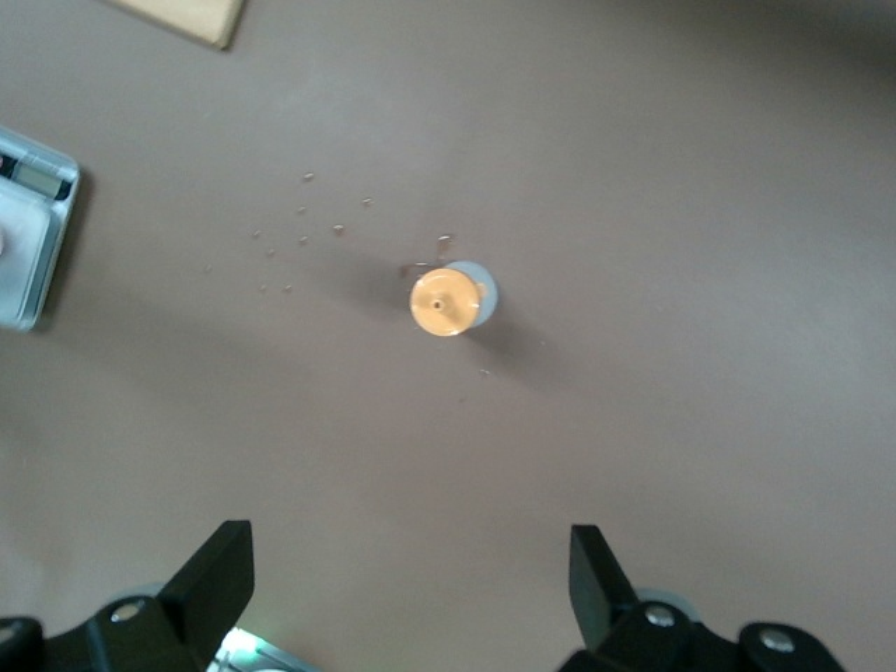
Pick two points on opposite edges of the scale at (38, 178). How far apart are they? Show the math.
Physical size ≈ 18.8 cm
Edges: (39, 144), (39, 314)
Apparent size = 314 − 144 = 170 px
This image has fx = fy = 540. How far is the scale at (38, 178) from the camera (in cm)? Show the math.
Depth = focal length × physical size ÷ apparent size = 540 × 18.8 ÷ 170 = 59.7 cm
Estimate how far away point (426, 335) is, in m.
0.588
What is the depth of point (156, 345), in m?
0.624
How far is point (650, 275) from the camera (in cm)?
55.3
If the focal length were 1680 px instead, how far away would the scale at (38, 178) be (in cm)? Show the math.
Depth = focal length × physical size ÷ apparent size = 1680 × 18.8 ÷ 170 = 185.8 cm
